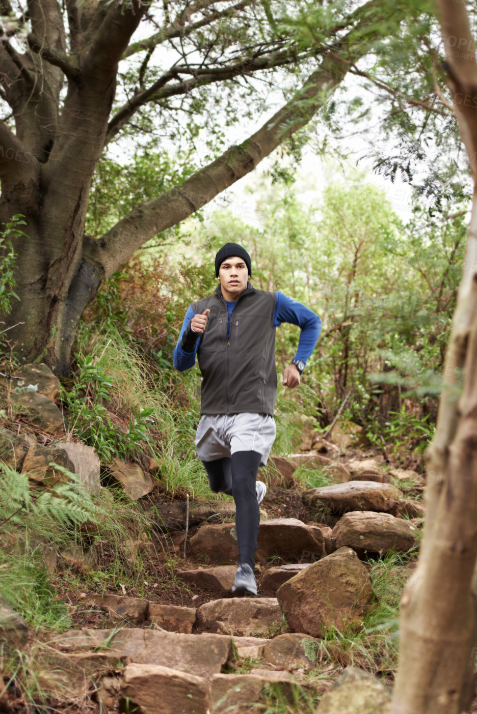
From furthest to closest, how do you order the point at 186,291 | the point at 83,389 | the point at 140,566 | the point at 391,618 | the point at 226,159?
1. the point at 186,291
2. the point at 226,159
3. the point at 83,389
4. the point at 140,566
5. the point at 391,618

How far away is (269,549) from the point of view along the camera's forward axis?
5.13 meters

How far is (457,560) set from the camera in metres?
1.90

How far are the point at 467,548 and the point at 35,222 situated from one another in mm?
4840

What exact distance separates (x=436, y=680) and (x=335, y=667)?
58.5 inches

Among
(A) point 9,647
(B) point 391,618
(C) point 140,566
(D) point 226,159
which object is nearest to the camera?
(A) point 9,647

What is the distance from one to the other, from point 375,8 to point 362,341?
6.87m

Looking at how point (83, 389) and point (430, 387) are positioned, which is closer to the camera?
point (430, 387)

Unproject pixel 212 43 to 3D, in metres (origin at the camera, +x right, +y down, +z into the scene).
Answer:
(-0.23, -2.71, 6.03)

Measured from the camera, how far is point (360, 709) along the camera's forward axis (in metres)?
2.33

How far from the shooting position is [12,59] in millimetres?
5680

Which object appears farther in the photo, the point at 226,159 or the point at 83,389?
the point at 226,159

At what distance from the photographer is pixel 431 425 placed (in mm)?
5665

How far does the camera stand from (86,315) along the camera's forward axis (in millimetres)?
6851

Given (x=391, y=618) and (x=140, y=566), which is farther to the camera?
(x=140, y=566)

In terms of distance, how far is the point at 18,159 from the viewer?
19.0ft

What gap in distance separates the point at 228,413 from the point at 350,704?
91.5 inches

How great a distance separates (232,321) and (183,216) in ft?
7.54

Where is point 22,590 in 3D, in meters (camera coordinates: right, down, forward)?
(-1.04, 1.13, 3.42)

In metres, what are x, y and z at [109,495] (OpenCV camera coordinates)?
(-0.86, 0.93, 4.75)

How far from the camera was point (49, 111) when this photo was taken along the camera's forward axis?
6324 mm

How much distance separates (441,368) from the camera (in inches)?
268

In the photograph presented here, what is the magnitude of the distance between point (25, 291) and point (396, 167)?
3.42m
